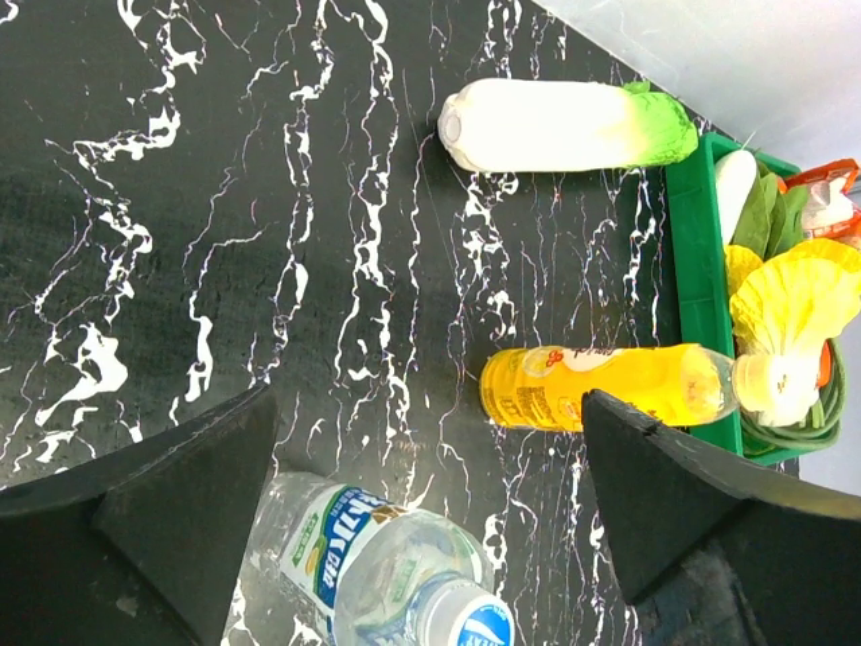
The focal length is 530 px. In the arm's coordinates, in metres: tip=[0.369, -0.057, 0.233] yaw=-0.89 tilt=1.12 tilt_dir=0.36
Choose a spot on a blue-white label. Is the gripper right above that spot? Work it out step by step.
Blue-white label: at (489, 625)
Going straight down, the gripper lands at: (234, 402)
Gap right in the image ≈ 0.044 m
Gap up in the image ≈ -0.078 m
Image right, in the arm's axes = (cos(yaw), sin(yaw)) = (cos(-0.89), sin(-0.89)) = (0.629, -0.777)
Image up, in the arm's axes = (-sin(yaw), cos(yaw)) = (0.777, 0.629)
Move = gap right × image right + gap up × image up = 0.044 × (0.629, -0.777) + (-0.078) × (0.777, 0.629) = (-0.033, -0.083) m
New position = tip + move = (0.369, -0.057) + (-0.033, -0.083) = (0.336, -0.140) m
Distance to move = √((-0.033)² + (-0.083)²) = 0.089 m
Lined up (within 0.02 m)? 0.089 ≥ 0.02, so no
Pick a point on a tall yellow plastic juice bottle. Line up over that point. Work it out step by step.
Tall yellow plastic juice bottle: at (680, 384)
Going straight down, the gripper lands at: (234, 402)
Gap right in the image ≈ 0.204 m
Gap up in the image ≈ 0.014 m
Image right, in the arm's axes = (cos(yaw), sin(yaw)) = (cos(-0.89), sin(-0.89)) = (0.629, -0.777)
Image up, in the arm's axes = (-sin(yaw), cos(yaw)) = (0.777, 0.629)
Move = gap right × image right + gap up × image up = 0.204 × (0.629, -0.777) + 0.014 × (0.777, 0.629) = (0.139, -0.150) m
New position = tip + move = (0.369, -0.057) + (0.139, -0.150) = (0.508, -0.207) m
Distance to move = √(0.139² + (-0.150)²) = 0.205 m
Lined up before the move (within 0.02 m)? 0.205 ≥ 0.02, so no
